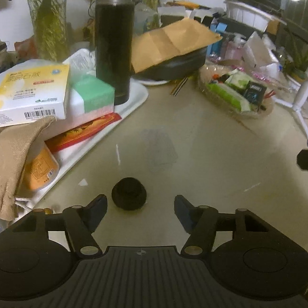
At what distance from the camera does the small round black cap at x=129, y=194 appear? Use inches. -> 7.6 in.
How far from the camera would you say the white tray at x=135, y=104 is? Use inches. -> 12.0 in.
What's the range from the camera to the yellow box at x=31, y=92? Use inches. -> 7.1 in.
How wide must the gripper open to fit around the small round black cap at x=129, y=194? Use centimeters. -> 3.9 cm.
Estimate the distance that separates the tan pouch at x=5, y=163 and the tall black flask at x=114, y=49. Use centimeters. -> 22.8 cm.
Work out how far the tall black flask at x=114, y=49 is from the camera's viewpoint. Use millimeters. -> 244 mm.
